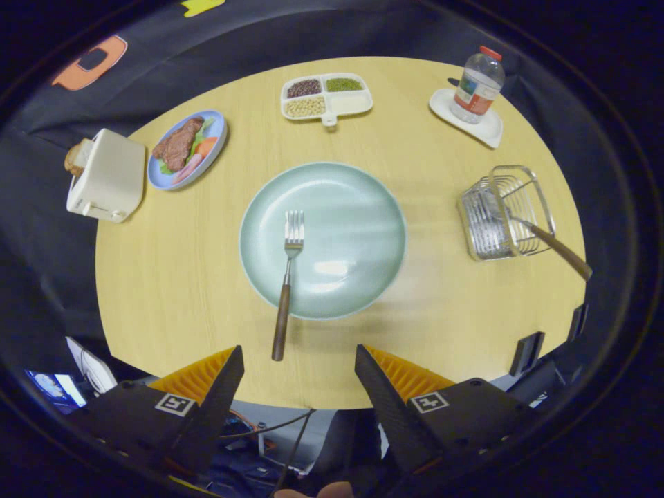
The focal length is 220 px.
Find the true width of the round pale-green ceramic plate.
20.6 cm

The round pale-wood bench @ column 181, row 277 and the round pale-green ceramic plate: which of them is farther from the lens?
the round pale-wood bench

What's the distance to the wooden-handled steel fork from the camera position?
26.0 cm

